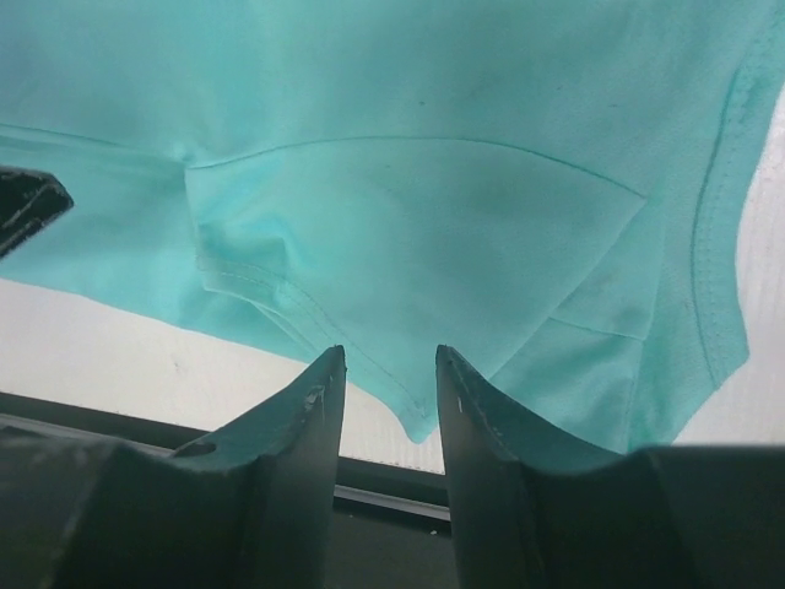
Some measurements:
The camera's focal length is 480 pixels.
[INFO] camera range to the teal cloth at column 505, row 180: 17.2 centimeters.
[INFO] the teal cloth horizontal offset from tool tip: Right 4.2 centimeters.
